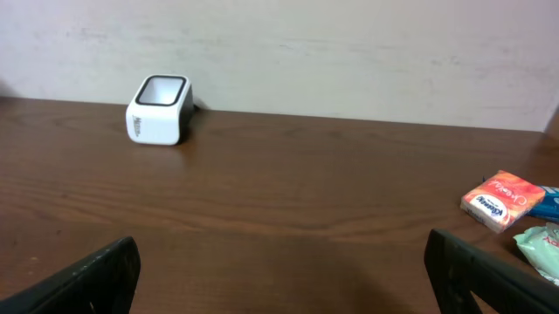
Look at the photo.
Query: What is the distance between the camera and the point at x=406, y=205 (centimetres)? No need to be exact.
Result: 38 centimetres, roughly.
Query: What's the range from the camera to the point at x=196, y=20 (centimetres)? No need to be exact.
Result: Looks like 53 centimetres.
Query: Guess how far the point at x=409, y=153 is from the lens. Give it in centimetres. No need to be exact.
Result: It's about 50 centimetres away.
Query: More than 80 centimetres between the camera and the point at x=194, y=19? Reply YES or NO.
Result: NO
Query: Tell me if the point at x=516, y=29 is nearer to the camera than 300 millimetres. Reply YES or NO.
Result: NO
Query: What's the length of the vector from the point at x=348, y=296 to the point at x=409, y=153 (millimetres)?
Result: About 321 millimetres apart.
